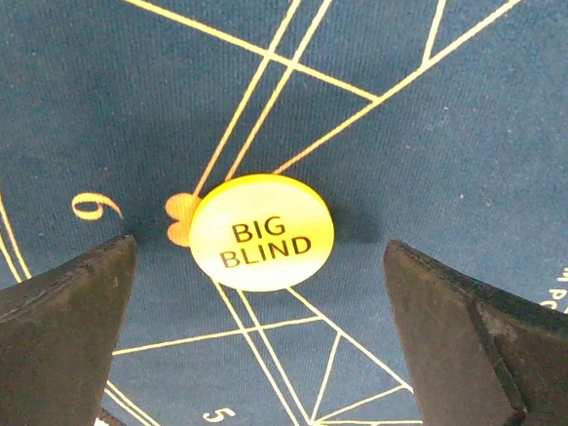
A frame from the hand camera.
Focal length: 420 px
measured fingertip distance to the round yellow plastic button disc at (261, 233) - 7 mm
